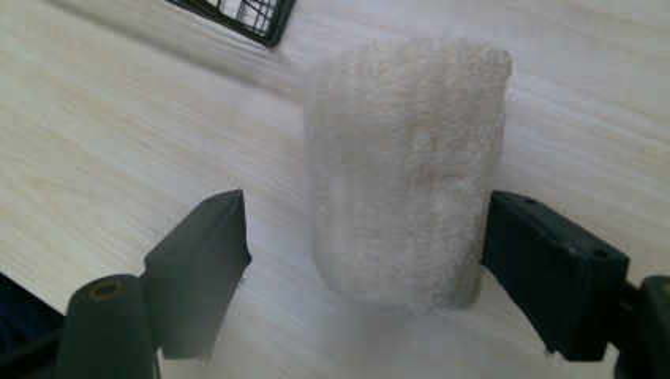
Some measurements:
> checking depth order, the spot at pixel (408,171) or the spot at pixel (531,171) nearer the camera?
spot at pixel (408,171)
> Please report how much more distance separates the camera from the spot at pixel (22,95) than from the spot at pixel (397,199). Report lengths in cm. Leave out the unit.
9.6
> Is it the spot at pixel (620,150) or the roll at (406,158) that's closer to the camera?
roll at (406,158)
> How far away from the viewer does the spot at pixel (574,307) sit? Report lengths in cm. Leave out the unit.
6.6
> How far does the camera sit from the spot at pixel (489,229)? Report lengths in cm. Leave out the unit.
9.3
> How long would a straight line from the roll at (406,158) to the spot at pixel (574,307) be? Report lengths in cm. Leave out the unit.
5.4
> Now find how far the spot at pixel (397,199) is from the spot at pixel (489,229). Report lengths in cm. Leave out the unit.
2.7
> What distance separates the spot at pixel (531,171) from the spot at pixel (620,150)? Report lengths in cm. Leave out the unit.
3.1
